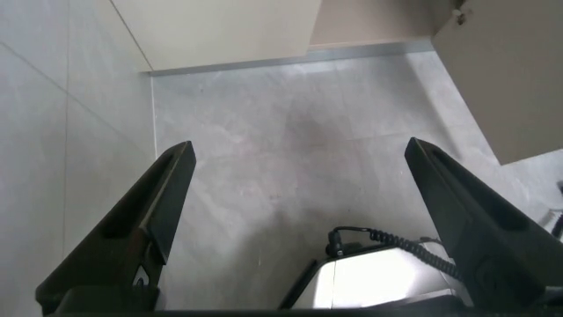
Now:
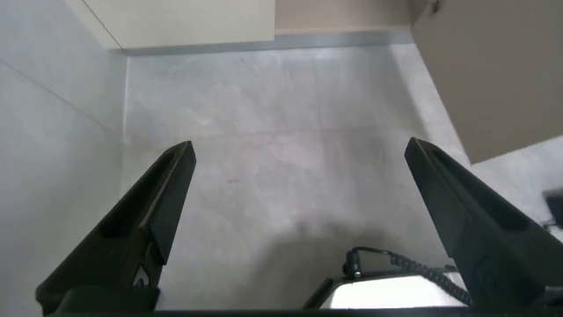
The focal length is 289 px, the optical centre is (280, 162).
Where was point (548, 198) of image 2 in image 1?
[561, 188]
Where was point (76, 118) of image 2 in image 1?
[121, 146]
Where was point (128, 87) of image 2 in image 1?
[155, 108]
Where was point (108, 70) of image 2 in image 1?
[139, 93]
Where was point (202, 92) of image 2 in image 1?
[231, 108]
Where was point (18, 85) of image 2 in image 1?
[82, 120]
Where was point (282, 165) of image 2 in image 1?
[319, 177]
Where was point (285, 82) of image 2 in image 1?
[312, 94]
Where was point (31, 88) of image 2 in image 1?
[90, 121]
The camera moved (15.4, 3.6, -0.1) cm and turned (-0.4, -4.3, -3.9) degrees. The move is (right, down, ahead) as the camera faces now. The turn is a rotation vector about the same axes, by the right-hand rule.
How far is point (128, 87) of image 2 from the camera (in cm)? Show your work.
Match in image 1: (155, 108)
Lens distortion: small
Corrected for the turn = (155, 108) rotated by (0.4, 4.3, 3.9) degrees = (184, 100)
Disparity in x = 184 − 128 = 56 px
Pixels from centre = 184 − 280 = -96 px
Depth = (focal length × move right − pixels from centre × move ahead) / disparity = (289 × 15.4 − (-96) × (-0.1)) / 56 = (4450.6 − 9.6) / 56 = 4441 / 56 = 79.3 cm
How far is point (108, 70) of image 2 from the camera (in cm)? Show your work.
Match in image 1: (139, 93)
Lens distortion: small
Corrected for the turn = (139, 93) rotated by (0.4, 4.3, 3.9) degrees = (170, 85)
Disparity in x = 170 − 108 = 62 px
Pixels from centre = 170 − 280 = -110 px
Depth = (focal length × move right − pixels from centre × move ahead) / disparity = (289 × 15.4 − (-110) × (-0.1)) / 62 = (4450.6 − 11) / 62 = 4439.6 / 62 = 71.6 cm
